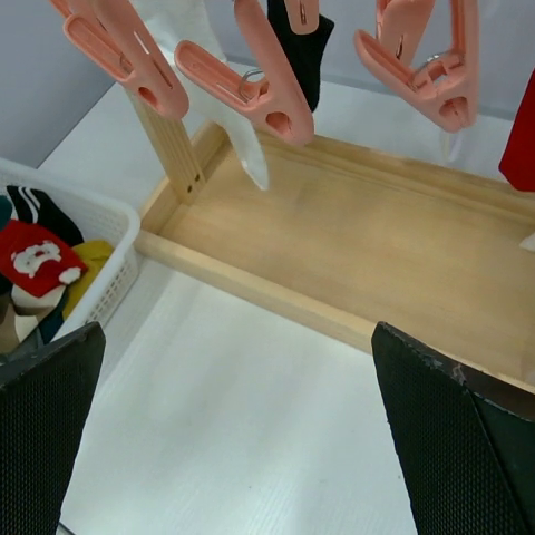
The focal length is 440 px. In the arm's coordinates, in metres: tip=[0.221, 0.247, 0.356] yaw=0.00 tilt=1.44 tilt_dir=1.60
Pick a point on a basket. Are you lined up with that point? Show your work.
Basket: pixel (103, 217)
Where the gripper would land if lowered vertically: (305, 471)
Error right in the picture ~ -0.223 m
Error up in the picture ~ 0.283 m
Picture right, in the arm's axes = (cos(yaw), sin(yaw)) = (cos(0.00), sin(0.00)) = (1.000, 0.000)
Picture up, in the arm's axes = (-sin(yaw), cos(yaw)) = (0.000, 1.000)
Move = error right * picture right + error up * picture up = -0.223 * (1.000, 0.000) + 0.283 * (0.000, 1.000) = (-0.223, 0.283) m
Target = tip + move = (0.221, 0.247) + (-0.223, 0.283) = (-0.002, 0.530) m
Distance to move = sqrt((-0.223)**2 + 0.283**2) = 0.360 m
Lined up (within 0.02 m)? 0.360 >= 0.02, so no
